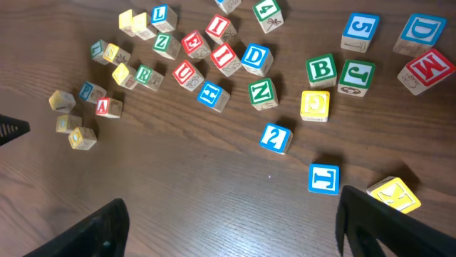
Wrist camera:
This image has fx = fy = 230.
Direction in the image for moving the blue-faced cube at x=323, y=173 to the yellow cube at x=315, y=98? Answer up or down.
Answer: up
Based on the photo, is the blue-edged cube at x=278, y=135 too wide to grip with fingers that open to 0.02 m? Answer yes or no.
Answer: Yes.
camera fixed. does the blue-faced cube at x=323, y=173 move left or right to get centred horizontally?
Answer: left
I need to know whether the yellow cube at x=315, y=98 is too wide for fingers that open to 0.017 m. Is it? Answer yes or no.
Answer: Yes.
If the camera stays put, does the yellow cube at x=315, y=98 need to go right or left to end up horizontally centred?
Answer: left
